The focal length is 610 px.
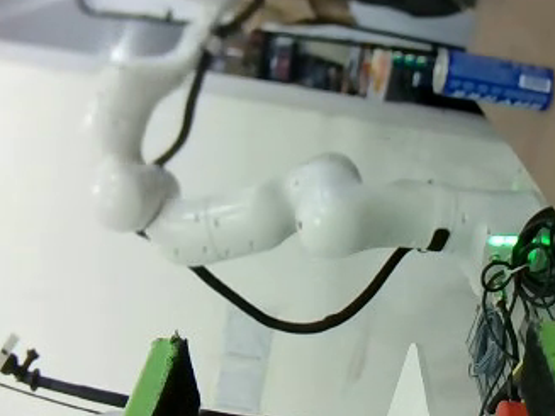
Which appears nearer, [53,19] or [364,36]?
[364,36]

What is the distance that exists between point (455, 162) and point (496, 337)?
0.802 m

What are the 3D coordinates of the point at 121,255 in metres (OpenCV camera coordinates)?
(-0.468, 0.146, 1.846)

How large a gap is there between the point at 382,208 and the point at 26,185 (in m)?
1.310

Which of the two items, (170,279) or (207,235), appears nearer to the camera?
(207,235)

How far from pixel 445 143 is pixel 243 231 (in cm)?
89.6

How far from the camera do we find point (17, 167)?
1792 millimetres

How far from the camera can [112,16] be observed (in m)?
2.052

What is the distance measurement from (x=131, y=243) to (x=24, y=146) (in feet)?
1.411

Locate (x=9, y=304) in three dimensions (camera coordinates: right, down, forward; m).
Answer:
(-0.908, 0.338, 1.986)

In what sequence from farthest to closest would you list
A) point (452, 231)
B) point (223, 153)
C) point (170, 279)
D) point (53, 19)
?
1. point (53, 19)
2. point (170, 279)
3. point (223, 153)
4. point (452, 231)

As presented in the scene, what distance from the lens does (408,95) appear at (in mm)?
2049

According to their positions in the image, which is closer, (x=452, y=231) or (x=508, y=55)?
(x=508, y=55)

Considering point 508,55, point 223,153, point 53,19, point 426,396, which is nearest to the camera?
point 508,55

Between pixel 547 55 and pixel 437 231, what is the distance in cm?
31.3

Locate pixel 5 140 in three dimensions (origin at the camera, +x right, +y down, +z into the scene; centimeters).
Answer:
(-81.9, -18.9, 176.5)

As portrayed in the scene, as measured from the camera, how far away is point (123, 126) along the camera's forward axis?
0.869 metres

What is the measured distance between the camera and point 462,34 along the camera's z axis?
1.616 m

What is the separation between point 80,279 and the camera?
6.228ft

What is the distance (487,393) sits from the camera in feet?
2.999

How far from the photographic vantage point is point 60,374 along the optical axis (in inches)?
81.44

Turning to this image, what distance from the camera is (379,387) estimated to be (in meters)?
1.846

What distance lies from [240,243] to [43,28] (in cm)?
160.4
